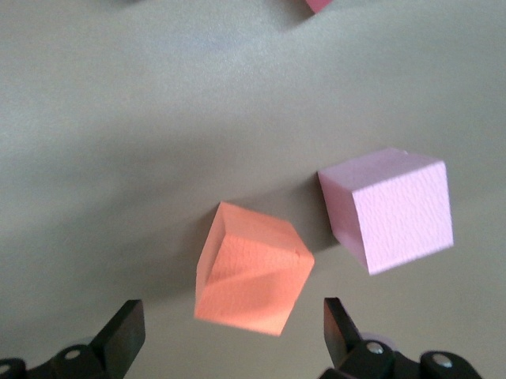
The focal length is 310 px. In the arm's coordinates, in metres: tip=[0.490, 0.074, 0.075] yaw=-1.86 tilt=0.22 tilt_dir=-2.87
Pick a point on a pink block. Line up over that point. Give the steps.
Pink block: pixel (389, 208)
Going straight down, the gripper lands at: (232, 281)
Gap right in the image ~ 0.096 m
Gap up in the image ~ 0.040 m
Image right, in the arm's axes = (cos(yaw), sin(yaw)) = (cos(-1.86), sin(-1.86)) = (-0.285, -0.958)
Image up, in the arm's axes = (-sin(yaw), cos(yaw)) = (0.958, -0.285)
Move = gap right * image right + gap up * image up = 0.096 * (-0.285, -0.958) + 0.040 * (0.958, -0.285) = (0.011, -0.103) m
Goal = tip + move = (0.490, 0.074) + (0.011, -0.103) = (0.501, -0.029) m
Distance to move = sqrt(0.011**2 + (-0.103)**2) = 0.104 m
Lined up already (within 0.02 m)? 0.104 >= 0.02, so no
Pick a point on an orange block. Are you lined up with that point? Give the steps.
Orange block: pixel (252, 271)
Going straight down, the gripper lands at: (232, 281)
Gap right in the image ~ 0.012 m
Gap up in the image ~ 0.006 m
Image right, in the arm's axes = (cos(yaw), sin(yaw)) = (cos(-1.86), sin(-1.86)) = (-0.285, -0.958)
Image up, in the arm's axes = (-sin(yaw), cos(yaw)) = (0.958, -0.285)
Move = gap right * image right + gap up * image up = 0.012 * (-0.285, -0.958) + 0.006 * (0.958, -0.285) = (0.002, -0.013) m
Goal = tip + move = (0.490, 0.074) + (0.002, -0.013) = (0.492, 0.061) m
Distance to move = sqrt(0.002**2 + (-0.013)**2) = 0.013 m
Lined up (within 0.02 m)? 0.013 < 0.02, so yes
